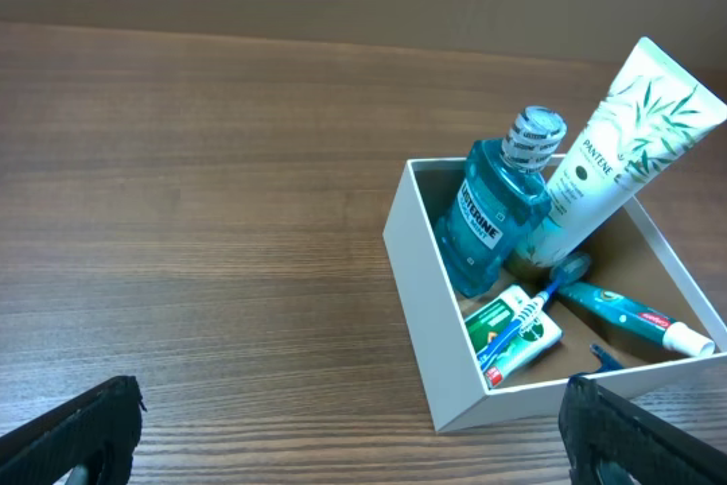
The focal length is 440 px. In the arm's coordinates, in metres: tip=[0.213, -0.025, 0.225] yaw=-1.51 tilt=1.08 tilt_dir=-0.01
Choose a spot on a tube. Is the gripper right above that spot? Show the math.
Tube: pixel (659, 112)
Spot straight below the gripper: below the picture
Error right in the picture ≈ 0.198 m
Error up in the picture ≈ 0.196 m
Picture right, in the arm's axes = (cos(yaw), sin(yaw)) = (cos(-1.51), sin(-1.51)) = (0.061, -0.998)
Picture up, in the arm's axes = (-sin(yaw), cos(yaw)) = (0.998, 0.061)
Move = error right · picture right + error up · picture up = 0.198 · (0.061, -0.998) + 0.196 · (0.998, 0.061) = (0.208, -0.186) m
Target = tip + move = (0.213, -0.025) + (0.208, -0.186) = (0.421, -0.211) m
Distance to move = √(0.208² + (-0.186)²) = 0.279 m
Lined up (within 0.02 m)? 0.279 ≥ 0.02, so no
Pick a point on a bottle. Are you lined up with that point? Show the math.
Bottle: pixel (501, 206)
Spot straight below the gripper: below the picture
Error right in the picture ≈ 0.121 m
Error up in the picture ≈ 0.172 m
Picture right, in the arm's axes = (cos(yaw), sin(yaw)) = (cos(-1.51), sin(-1.51)) = (0.061, -0.998)
Picture up, in the arm's axes = (-sin(yaw), cos(yaw)) = (0.998, 0.061)
Move = error right · picture right + error up · picture up = 0.121 · (0.061, -0.998) + 0.172 · (0.998, 0.061) = (0.179, -0.110) m
Target = tip + move = (0.213, -0.025) + (0.179, -0.110) = (0.392, -0.135) m
Distance to move = √(0.179² + (-0.110)²) = 0.210 m
Lined up (within 0.02 m)? 0.210 ≥ 0.02, so no
